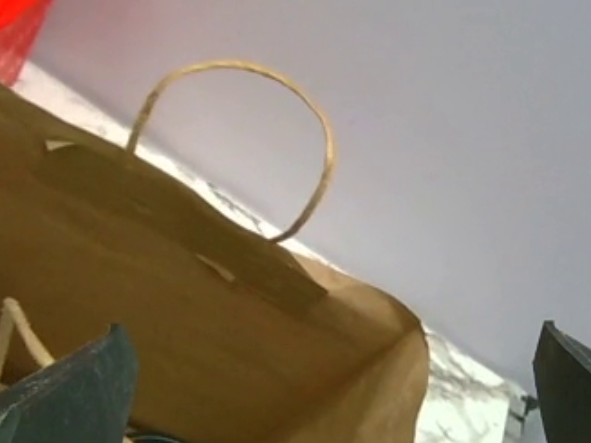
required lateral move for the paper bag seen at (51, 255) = left
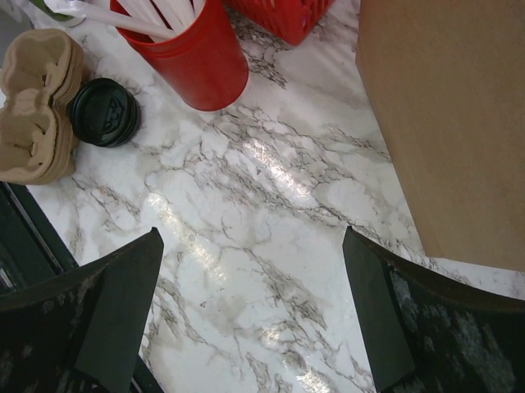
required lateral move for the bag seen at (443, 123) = right
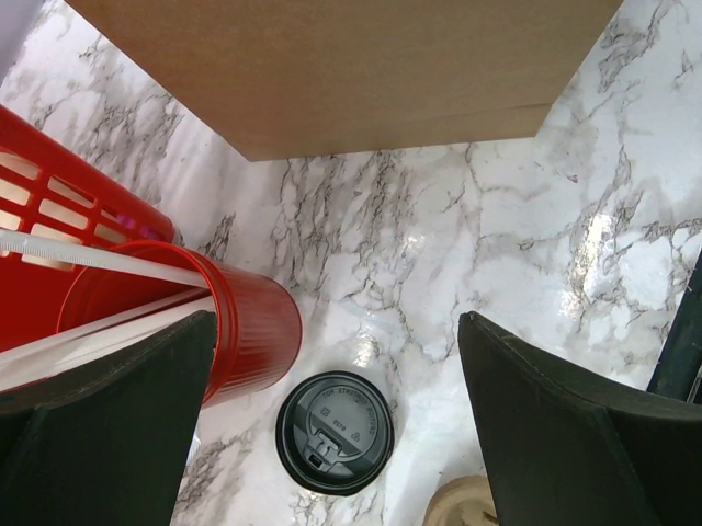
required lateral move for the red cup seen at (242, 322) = left
